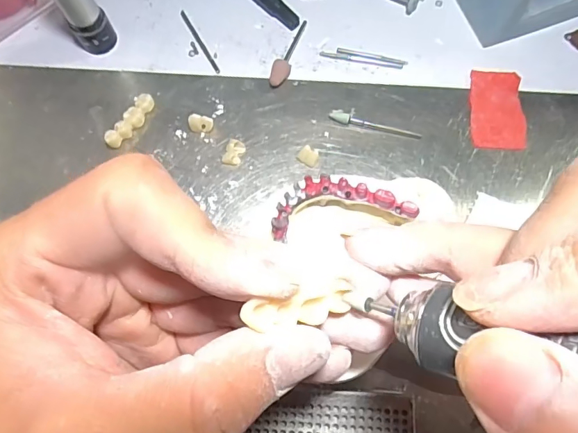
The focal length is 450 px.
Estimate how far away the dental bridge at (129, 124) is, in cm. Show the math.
Endpoints: (151, 96), (108, 147)
Physical span ≈ 3.4 cm
Span in pixels = √((151 - 108)² + (147 - 96)²) = 67 px
Depth = focal length · physical span / span in pixels = 450 · 3.4 / 67 = 22.8 cm
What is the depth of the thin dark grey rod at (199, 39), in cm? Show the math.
Endpoints: (180, 11), (219, 73)
Physical span ≈ 4.0 cm
Span in pixels = √((219 - 180)² + (73 - 11)²) = 73 px
Depth = focal length · physical span / span in pixels = 450 · 4.0 / 73 = 24.7 cm
